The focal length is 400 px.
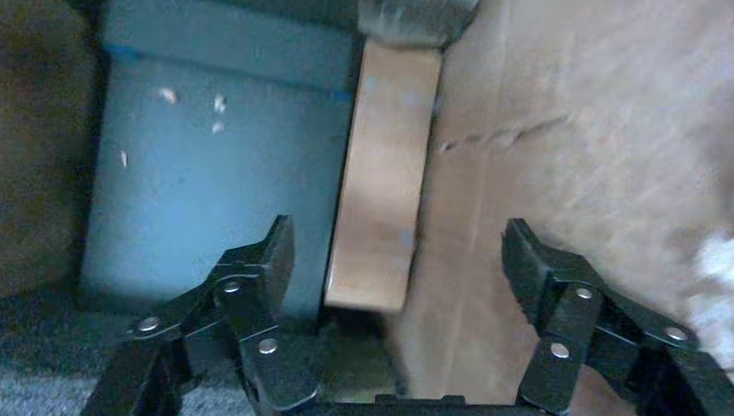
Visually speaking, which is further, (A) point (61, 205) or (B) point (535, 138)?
(A) point (61, 205)

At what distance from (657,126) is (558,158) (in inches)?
1.46

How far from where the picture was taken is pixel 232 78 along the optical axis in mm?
286

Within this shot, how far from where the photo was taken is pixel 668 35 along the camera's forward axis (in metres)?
0.112

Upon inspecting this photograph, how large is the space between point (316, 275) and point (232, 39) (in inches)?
7.05

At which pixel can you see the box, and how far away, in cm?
[385,199], 25.3 cm

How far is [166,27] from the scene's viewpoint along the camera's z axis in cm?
27.3

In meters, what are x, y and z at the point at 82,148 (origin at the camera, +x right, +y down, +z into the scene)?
(-0.196, -0.041, 0.278)

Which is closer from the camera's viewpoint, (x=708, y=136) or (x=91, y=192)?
(x=708, y=136)

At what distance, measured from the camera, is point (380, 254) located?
254mm

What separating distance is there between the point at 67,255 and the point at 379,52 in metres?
0.257

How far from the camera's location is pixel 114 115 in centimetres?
27.9

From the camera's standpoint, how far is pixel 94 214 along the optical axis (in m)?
0.283

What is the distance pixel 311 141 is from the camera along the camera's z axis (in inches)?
11.67

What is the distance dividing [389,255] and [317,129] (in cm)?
11.0

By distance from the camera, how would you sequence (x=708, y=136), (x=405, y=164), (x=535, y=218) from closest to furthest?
(x=708, y=136) < (x=535, y=218) < (x=405, y=164)

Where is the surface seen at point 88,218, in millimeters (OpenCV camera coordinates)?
(-196, 7, 285)

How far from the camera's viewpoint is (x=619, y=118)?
0.404 feet
